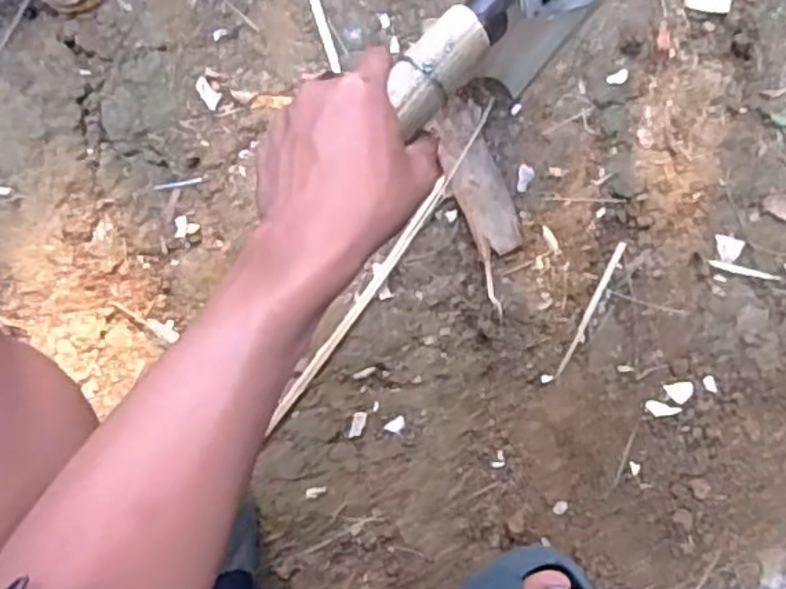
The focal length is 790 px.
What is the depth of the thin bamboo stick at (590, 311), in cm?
66.9
